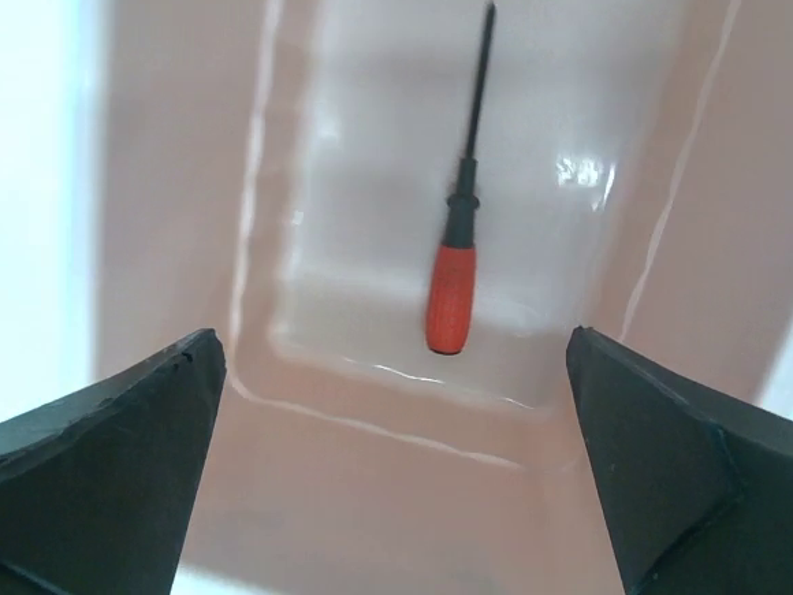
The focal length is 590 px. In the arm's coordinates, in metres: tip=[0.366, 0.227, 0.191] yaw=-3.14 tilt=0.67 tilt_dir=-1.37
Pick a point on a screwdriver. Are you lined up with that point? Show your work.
Screwdriver: pixel (451, 281)
Spot straight below the gripper: (447, 243)
Gap right in the picture ≈ 0.003 m
Gap up in the picture ≈ -0.018 m
Picture right, in the arm's axes = (cos(yaw), sin(yaw)) = (cos(-3.14), sin(-3.14)) = (-1.000, -0.002)
Picture up, in the arm's axes = (-sin(yaw), cos(yaw)) = (0.002, -1.000)
Move = gap right × picture right + gap up × picture up = 0.003 × (-1.000, -0.002) + (-0.018) × (0.002, -1.000) = (-0.003, 0.018) m
Goal = tip + move = (0.366, 0.227) + (-0.003, 0.018) = (0.363, 0.245) m
Length of the move = √((-0.003)² + 0.018²) = 0.018 m
Lined up (within 0.02 m)? 0.018 < 0.02, so yes
